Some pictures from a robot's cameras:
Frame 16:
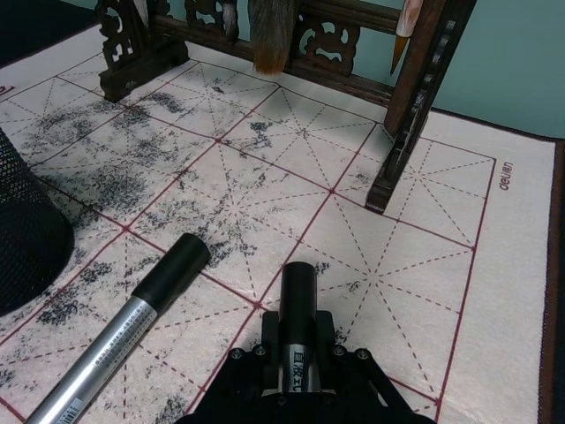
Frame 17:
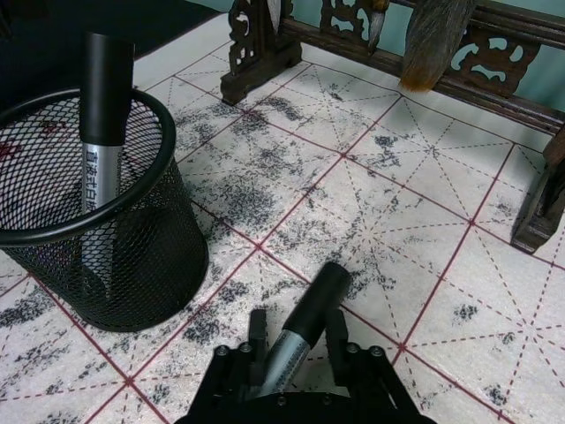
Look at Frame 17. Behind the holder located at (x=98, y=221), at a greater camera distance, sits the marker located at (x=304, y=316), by 5.2 centimeters.
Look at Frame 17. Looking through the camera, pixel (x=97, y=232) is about 13.1 centimeters away.
